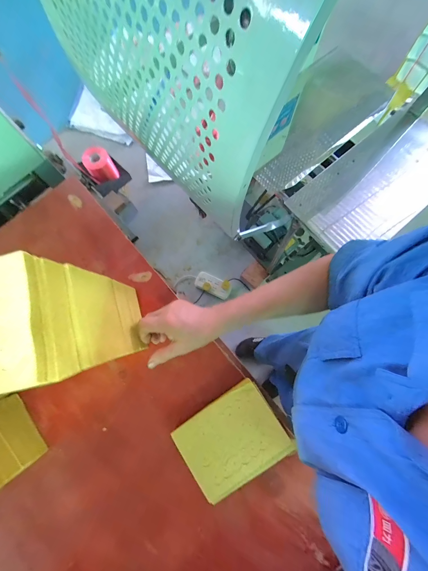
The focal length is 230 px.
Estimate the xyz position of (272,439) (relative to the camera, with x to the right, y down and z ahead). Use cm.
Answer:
(9.5, 25.1, 37.9)

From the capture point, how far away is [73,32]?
36.3 centimetres

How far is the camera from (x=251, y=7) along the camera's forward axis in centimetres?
18.0

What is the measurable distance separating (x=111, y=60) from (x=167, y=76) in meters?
0.138

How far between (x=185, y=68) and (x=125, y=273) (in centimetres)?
33.0

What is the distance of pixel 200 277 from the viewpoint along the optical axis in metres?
1.337

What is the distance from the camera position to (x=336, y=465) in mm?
205

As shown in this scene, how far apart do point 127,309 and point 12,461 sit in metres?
0.287

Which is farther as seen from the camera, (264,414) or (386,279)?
(264,414)

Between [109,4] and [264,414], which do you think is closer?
[109,4]

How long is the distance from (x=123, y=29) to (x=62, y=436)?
2.013 feet

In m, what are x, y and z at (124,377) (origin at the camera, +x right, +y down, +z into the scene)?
(-0.163, 0.168, 0.426)

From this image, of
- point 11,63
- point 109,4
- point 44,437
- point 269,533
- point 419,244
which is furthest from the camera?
point 11,63

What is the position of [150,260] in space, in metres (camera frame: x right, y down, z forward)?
(-0.375, -0.146, 1.374)

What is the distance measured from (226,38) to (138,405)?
0.506 metres

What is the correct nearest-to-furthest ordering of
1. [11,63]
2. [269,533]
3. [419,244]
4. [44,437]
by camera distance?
[419,244]
[269,533]
[44,437]
[11,63]

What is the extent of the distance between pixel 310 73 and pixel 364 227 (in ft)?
6.521

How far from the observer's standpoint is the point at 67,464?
40.4 cm

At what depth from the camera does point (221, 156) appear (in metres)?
0.307

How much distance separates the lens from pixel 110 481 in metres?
0.393

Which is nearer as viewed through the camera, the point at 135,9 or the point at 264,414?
the point at 135,9

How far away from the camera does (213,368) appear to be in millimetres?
427

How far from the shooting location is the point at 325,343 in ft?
0.996
